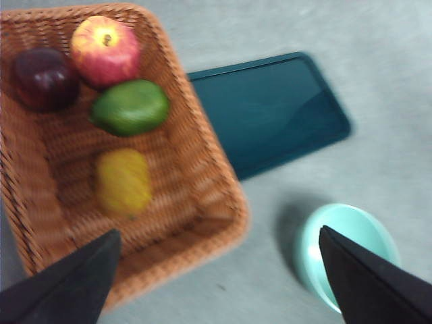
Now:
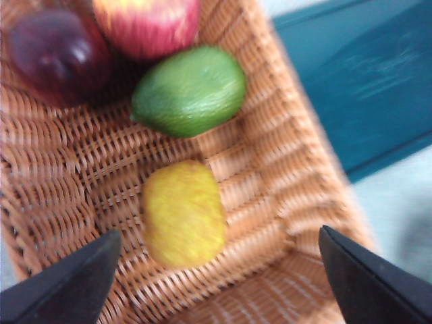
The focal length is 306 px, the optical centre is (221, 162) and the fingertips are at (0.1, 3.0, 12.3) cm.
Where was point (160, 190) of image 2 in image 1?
[107, 162]
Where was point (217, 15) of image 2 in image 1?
[151, 64]
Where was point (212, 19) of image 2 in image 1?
[148, 67]
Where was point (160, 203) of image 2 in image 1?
[107, 170]
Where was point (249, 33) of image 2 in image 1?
[171, 74]
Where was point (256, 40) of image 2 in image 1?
[175, 78]
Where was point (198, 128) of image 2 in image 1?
[136, 129]
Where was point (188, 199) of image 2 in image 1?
[127, 168]
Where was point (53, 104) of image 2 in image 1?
[35, 110]
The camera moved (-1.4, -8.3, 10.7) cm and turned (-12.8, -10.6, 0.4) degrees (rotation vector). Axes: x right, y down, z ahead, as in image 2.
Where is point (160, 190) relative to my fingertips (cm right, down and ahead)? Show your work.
Match in image 1: (107, 162)
Lens distortion: small
Without the rotation = (107, 162) rotated by (12.8, 10.6, -0.4) degrees = (166, 95)
Shift in y = 95 − 190 = -95 px
Pixels from centre = 95 − 162 = -67 px
Depth = (focal length × move down − pixels from centre × move ahead) / shift = (306 × (-8.3) − (-67) × 10.7) / (-95) = (-2539.8 − (-716.9)) / (-95) = -1822.9 / (-95) = 19.2 cm
Right of the camera = (x − centre x) × depth / focal length = (160 − 221) × 19.2 / 306 = -3.8 cm
Down from the camera = (y − centre y) × depth / focal length = (190 − 162) × 19.2 / 306 = 1.8 cm
From the fingertips = (right, down, depth) − fingertips = (-3.8, 1.8, 19.2) − (0.1, 3.0, 12.3) = (-3.9, -1.2, 6.9) cm
Between the fingers? no
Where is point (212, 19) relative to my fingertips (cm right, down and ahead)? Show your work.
Match in image 1: (148, 67)
Lens distortion: small
Without the rotation = (148, 67) rotated by (12.8, 10.6, -0.4) degrees = (201, -11)
Shift in y = -11 − 19 = -30 px
Pixels from centre = -11 − 162 = -173 px
Depth = (focal length × move down − pixels from centre × move ahead) / shift = (306 × (-8.3) − (-173) × 10.7) / (-30) = (-2539.8 − (-1851.1)) / (-30) = -688.7 / (-30) = 23.0 cm
Right of the camera = (x − centre x) × depth / focal length = (212 − 221) × 23.0 / 306 = -0.7 cm
Down from the camera = (y − centre y) × depth / focal length = (19 − 162) × 23.0 / 306 = -10.7 cm
From the fingertips = (right, down, depth) − fingertips = (-0.7, -10.7, 23.0) − (0.1, 3.0, 12.3) = (-0.8, -13.7, 10.7) cm
Between the fingers? no
